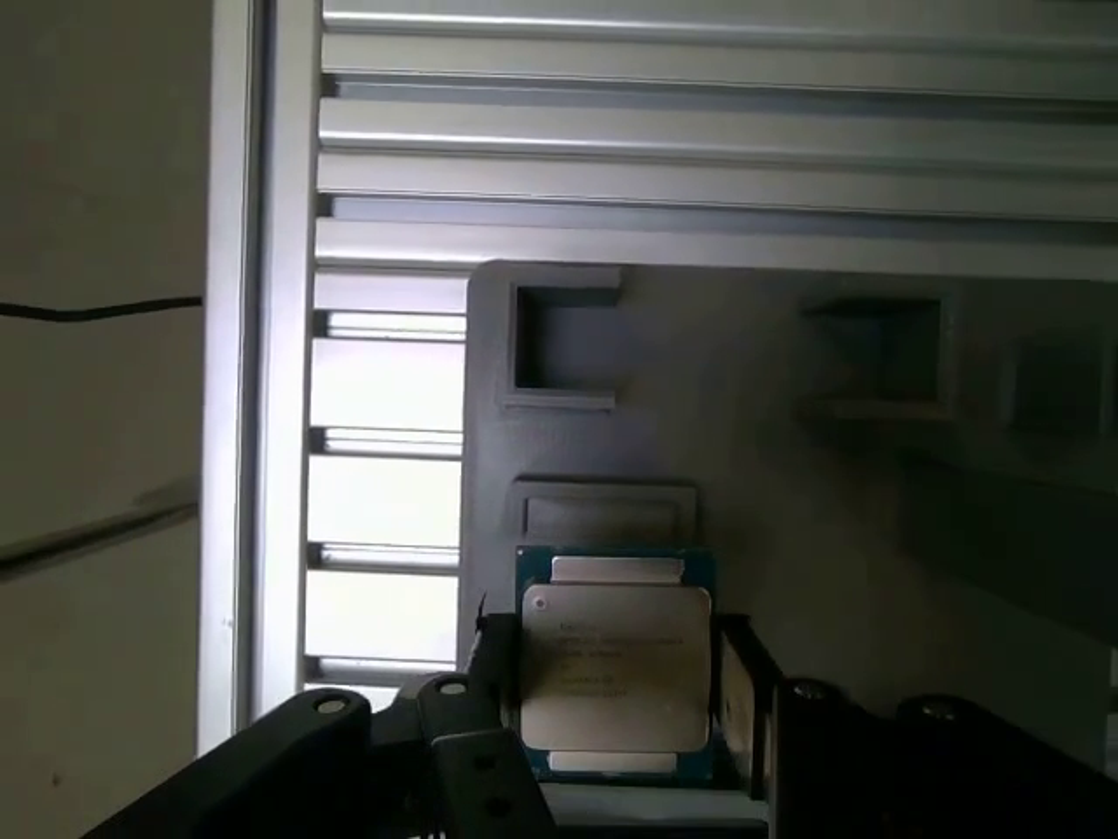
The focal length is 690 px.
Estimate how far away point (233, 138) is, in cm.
22.9
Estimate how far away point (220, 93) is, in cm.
22.8
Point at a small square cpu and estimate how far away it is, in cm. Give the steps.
Location: (615, 624)
Edges: (613, 776), (616, 551)
Apparent size = sqrt((616 - 613)^2 + (776 - 551)^2) = 225 px
True size ≈ 5.0 cm
Depth = focal length * true size / apparent size = 690 * 5.0 / 225 = 15.3 cm
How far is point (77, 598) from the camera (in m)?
1.079
